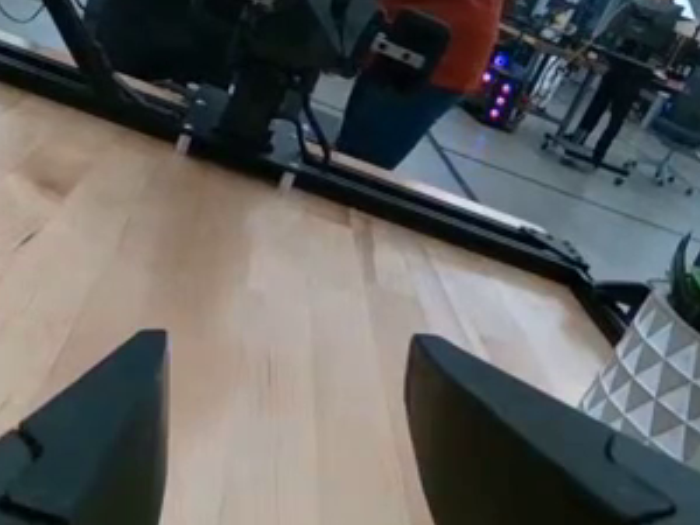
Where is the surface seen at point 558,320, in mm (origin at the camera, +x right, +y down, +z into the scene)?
(183, 52, 723)

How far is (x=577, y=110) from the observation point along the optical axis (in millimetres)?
6050

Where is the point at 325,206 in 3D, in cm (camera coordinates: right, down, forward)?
(-2.6, -5.5, 74.4)

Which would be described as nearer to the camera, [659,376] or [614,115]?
[659,376]

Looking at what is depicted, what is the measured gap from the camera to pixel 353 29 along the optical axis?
1.760 feet

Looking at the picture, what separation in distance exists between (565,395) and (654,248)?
4.46 metres

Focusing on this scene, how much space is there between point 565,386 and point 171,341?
12.38 inches

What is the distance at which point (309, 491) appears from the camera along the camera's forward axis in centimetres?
36.4

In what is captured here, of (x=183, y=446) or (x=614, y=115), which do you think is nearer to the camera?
(x=183, y=446)

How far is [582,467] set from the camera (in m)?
0.07

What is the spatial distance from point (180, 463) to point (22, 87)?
499 mm

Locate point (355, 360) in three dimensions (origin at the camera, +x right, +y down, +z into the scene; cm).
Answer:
(0.2, 6.2, 49.6)

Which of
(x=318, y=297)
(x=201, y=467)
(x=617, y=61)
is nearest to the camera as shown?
(x=201, y=467)

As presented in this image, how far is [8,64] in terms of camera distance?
68.7 centimetres

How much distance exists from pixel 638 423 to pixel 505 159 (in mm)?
5107

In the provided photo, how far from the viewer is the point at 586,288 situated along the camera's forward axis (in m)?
0.79

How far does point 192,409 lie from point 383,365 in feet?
0.53

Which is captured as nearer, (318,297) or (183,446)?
(183,446)

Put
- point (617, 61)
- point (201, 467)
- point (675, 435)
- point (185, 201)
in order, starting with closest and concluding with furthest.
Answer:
point (201, 467) < point (675, 435) < point (185, 201) < point (617, 61)

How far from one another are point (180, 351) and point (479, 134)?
18.376 feet

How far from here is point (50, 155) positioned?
583 mm

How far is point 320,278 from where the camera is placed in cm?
58.4

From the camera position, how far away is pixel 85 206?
0.53 m
